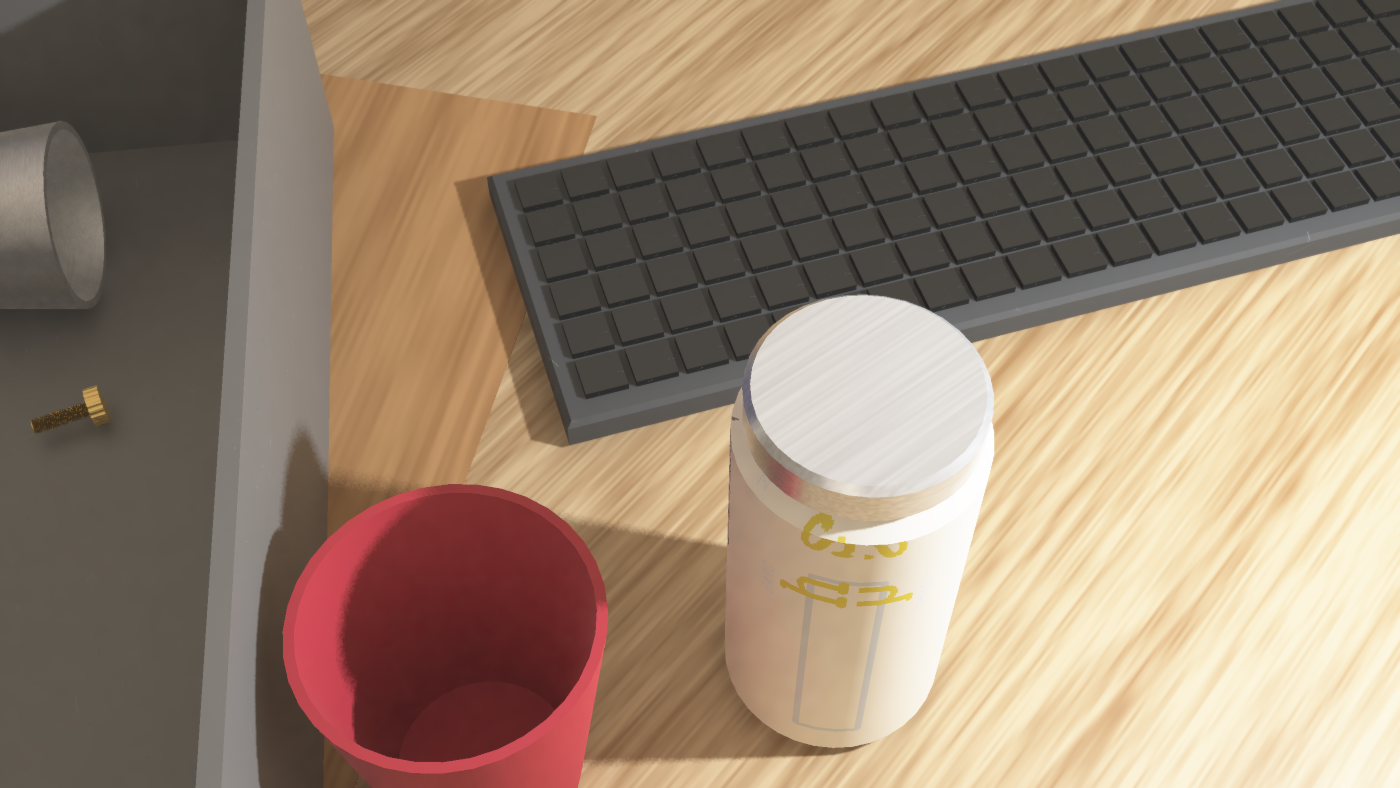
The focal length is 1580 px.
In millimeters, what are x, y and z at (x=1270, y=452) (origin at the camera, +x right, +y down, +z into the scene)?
(207, 21, 572)

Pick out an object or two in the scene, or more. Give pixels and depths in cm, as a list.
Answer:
- bolt [76,412]: 56.8 cm
- jar [851,513]: 39.2 cm

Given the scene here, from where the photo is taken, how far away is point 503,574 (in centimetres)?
47.2

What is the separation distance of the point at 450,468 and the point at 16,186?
0.181m

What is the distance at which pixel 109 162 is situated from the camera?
0.654 metres

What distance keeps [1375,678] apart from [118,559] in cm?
42.4

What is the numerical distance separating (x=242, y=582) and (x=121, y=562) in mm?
149

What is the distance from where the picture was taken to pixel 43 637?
525 mm

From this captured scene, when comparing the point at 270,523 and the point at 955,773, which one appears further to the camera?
the point at 955,773

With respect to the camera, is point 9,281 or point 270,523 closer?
point 270,523

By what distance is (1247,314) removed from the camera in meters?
0.610

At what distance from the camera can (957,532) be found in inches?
16.21

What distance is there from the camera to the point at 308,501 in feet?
1.712

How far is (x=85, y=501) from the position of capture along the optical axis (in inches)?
21.89

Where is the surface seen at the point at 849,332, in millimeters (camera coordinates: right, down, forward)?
(39, -16, 412)

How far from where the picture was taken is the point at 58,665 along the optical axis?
51.9 centimetres

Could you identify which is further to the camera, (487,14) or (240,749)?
(487,14)

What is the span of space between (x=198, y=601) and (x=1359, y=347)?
43.5 centimetres
